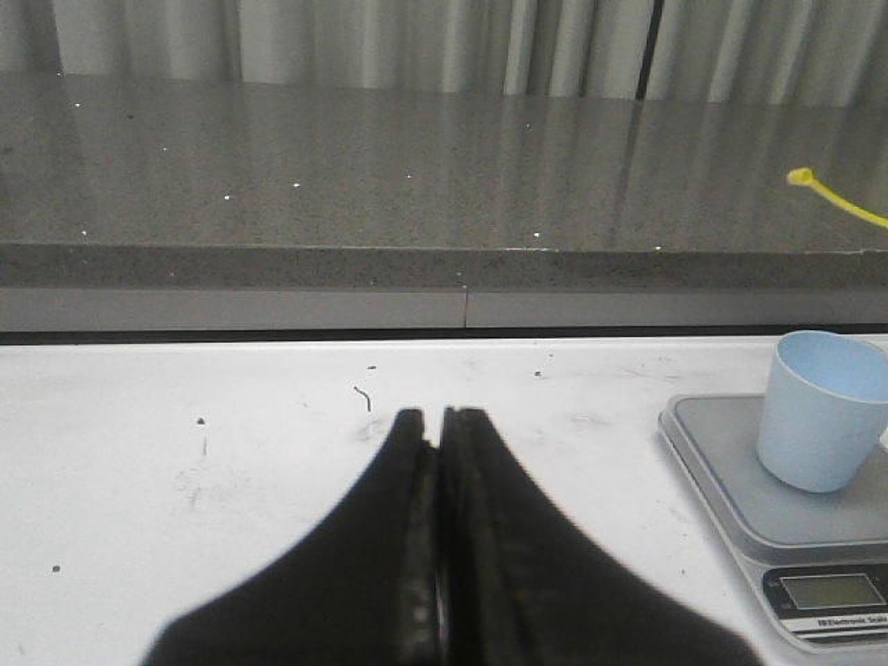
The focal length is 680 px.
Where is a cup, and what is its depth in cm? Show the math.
Pixel: (824, 415)
Opposite edges: (810, 490), (841, 336)
Apparent span = √((841 - 810)² + (490 - 336)²) = 157 px
True span ≈ 10.0 cm
Distance from the camera = focal length · true span / apparent span = 680 · 10.0 / 157 = 43.3 cm
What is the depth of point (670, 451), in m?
0.521
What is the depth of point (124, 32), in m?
1.001
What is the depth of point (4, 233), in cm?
56.3
